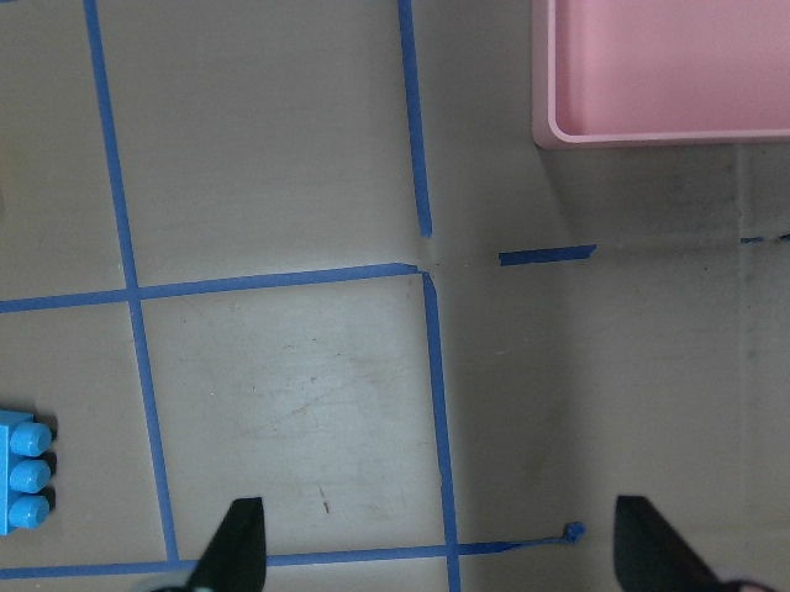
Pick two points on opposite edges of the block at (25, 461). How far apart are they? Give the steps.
True span ≈ 9.2 cm
Endpoints: (25, 413), (25, 527)
Span in the image = 527 - 413 = 114 px
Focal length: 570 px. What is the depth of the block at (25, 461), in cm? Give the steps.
Distance from the camera = focal length * true span / span in the image = 570 * 9.2 / 114 = 46.0 cm
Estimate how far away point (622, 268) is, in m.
0.44
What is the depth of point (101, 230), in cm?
46.2
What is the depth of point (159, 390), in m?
0.48
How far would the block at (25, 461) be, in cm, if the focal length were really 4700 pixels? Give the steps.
Distance from the camera = focal length * true span / span in the image = 4700 * 9.2 / 114 = 379.3 cm
